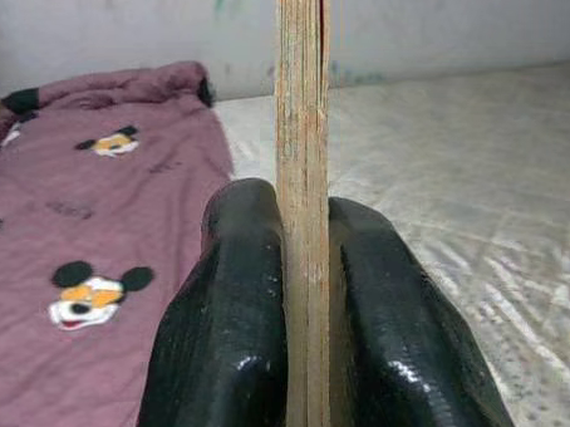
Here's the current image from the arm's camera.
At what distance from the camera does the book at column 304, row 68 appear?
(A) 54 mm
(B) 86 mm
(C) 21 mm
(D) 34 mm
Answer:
B
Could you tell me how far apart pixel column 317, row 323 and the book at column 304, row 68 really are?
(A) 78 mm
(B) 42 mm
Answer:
B
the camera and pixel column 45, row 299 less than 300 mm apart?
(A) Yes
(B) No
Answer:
B
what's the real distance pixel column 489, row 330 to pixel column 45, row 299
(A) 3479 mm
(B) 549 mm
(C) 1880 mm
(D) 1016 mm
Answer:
B
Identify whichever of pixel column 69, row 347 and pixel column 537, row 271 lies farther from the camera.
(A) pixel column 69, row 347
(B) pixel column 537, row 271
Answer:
B
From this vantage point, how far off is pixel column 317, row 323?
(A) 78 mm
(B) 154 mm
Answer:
A
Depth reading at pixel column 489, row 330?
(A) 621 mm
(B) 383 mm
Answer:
A
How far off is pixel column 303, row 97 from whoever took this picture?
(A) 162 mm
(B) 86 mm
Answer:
B
